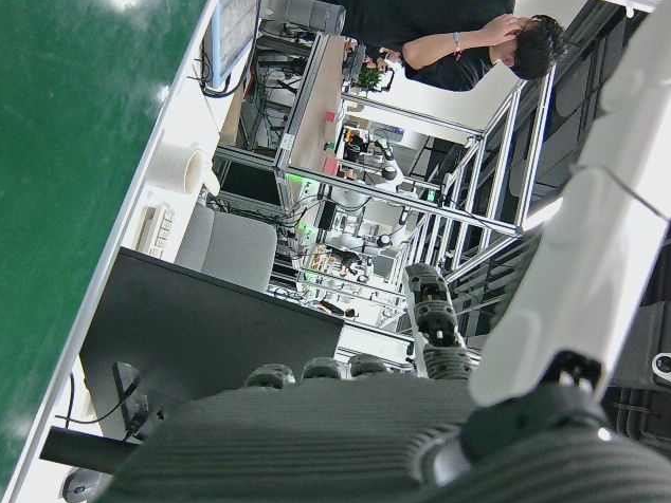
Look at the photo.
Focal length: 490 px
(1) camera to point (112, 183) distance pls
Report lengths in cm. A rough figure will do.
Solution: 23 centimetres
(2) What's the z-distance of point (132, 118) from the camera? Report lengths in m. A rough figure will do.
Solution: 0.23 metres
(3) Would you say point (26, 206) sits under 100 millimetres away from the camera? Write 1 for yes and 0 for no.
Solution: 0
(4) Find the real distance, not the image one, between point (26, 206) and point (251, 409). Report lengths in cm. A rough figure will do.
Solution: 13 centimetres
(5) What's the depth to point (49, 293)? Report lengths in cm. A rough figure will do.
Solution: 20 centimetres
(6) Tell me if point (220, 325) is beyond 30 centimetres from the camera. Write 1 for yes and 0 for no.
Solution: 1
